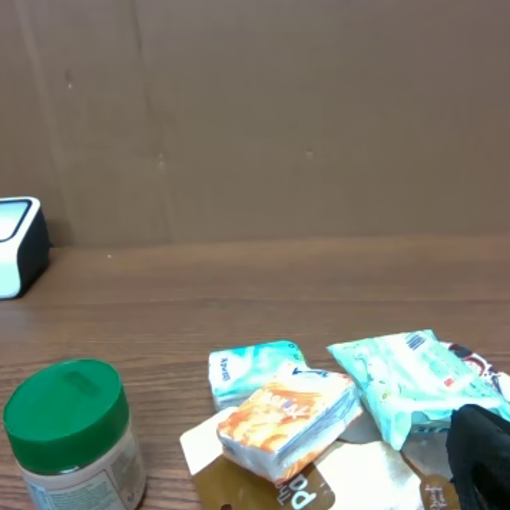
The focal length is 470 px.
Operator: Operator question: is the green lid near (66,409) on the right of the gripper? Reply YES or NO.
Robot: NO.
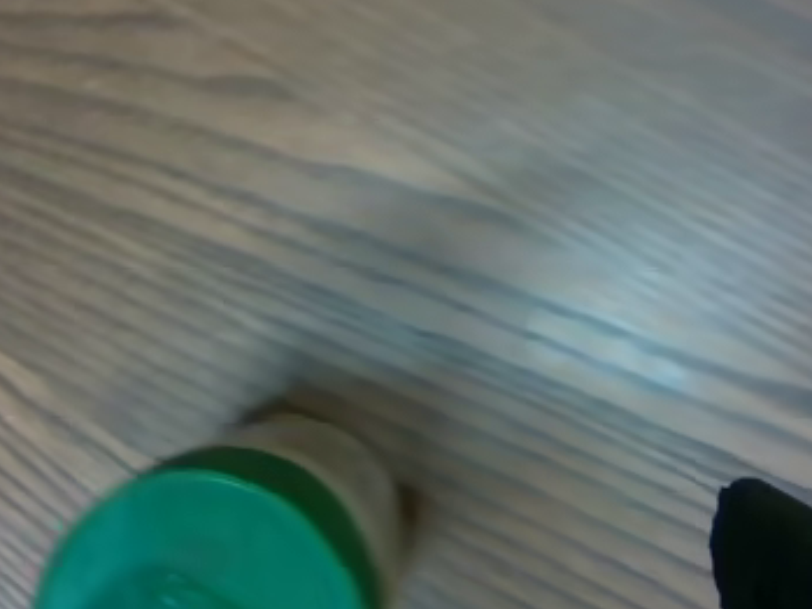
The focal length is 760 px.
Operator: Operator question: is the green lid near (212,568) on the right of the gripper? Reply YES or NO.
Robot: NO.
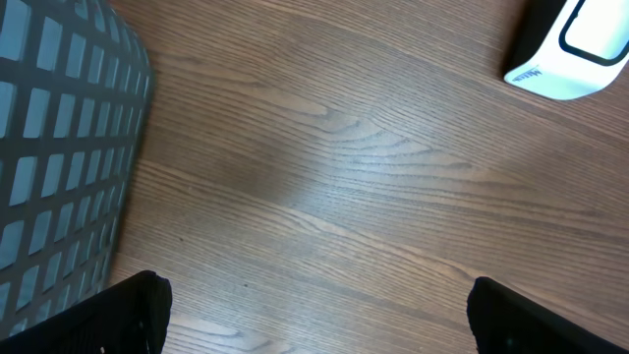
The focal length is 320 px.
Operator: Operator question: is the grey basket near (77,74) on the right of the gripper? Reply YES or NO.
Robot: NO.
